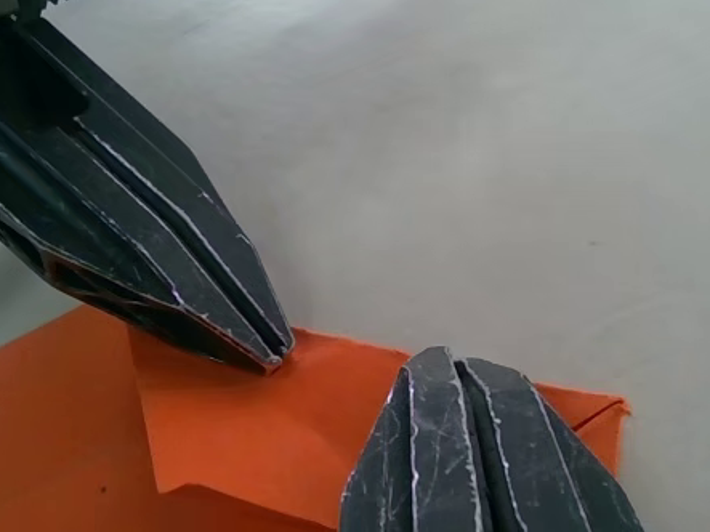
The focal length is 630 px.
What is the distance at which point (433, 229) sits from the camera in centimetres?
14.6

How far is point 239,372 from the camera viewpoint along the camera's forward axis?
0.116 meters

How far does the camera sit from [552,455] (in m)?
0.066

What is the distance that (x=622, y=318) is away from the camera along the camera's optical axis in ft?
0.400

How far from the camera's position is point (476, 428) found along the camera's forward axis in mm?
71

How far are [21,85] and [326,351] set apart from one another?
0.241ft

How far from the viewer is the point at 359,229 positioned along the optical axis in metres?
0.148

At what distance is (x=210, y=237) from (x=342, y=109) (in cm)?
7.8

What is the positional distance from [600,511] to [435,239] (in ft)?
0.294

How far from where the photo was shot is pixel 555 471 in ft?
0.208

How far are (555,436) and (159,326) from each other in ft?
0.231

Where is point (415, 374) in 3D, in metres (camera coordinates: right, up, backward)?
(0.008, -0.014, -0.082)

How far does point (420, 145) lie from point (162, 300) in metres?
0.086

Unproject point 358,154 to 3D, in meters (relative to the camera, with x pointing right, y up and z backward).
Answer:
(0.001, 0.029, -0.165)

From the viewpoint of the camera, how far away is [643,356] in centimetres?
11.6

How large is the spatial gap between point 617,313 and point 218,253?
79 mm

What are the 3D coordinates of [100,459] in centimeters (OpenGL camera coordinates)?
(-4.6, -3.5, -11.5)

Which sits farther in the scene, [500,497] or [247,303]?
[247,303]

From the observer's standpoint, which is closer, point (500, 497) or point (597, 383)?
point (500, 497)

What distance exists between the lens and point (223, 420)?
10.9 centimetres
